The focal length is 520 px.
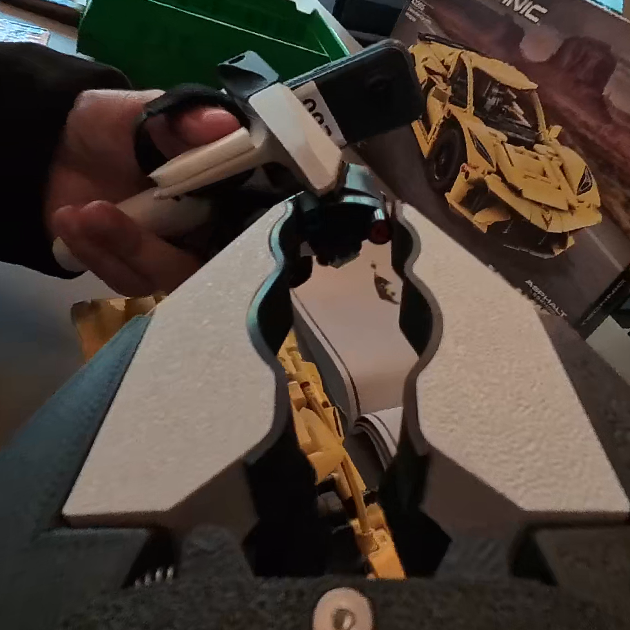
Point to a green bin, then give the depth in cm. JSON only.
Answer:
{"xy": [190, 27], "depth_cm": 52.5}

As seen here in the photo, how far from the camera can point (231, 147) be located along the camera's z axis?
170mm

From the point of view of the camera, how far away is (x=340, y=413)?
1.154 ft

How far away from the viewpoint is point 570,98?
1.401 feet

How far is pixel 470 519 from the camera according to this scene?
6.9cm

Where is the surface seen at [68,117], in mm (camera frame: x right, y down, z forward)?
(-113, -93, 244)

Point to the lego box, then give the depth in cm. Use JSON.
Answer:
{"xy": [572, 148], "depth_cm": 43.1}

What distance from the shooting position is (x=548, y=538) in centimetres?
6.2

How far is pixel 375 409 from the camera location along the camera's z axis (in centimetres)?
35.0

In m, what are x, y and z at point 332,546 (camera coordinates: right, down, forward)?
(0.009, 0.101, 0.242)

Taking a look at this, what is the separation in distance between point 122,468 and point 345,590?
3.4 centimetres

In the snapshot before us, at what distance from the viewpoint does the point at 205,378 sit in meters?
0.084

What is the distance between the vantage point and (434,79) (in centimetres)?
54.1
